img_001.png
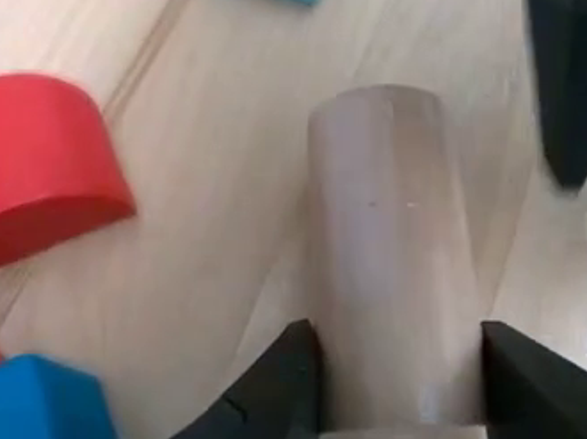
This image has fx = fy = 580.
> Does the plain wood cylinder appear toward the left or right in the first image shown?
right
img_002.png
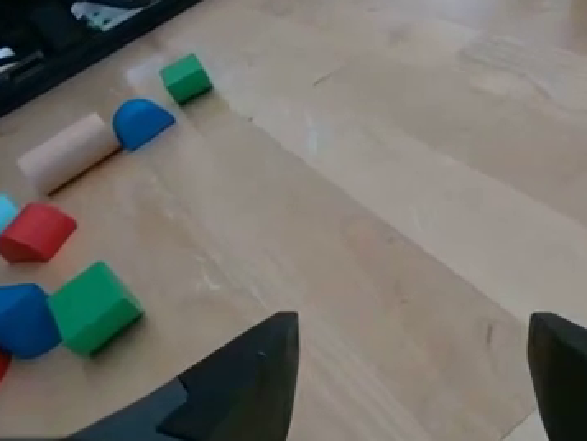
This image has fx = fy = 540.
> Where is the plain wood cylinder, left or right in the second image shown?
left
